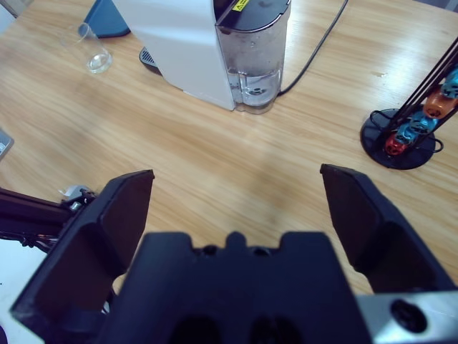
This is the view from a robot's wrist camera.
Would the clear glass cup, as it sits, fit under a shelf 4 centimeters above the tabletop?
nope

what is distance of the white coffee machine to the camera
29.9 centimeters

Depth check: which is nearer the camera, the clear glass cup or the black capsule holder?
the black capsule holder

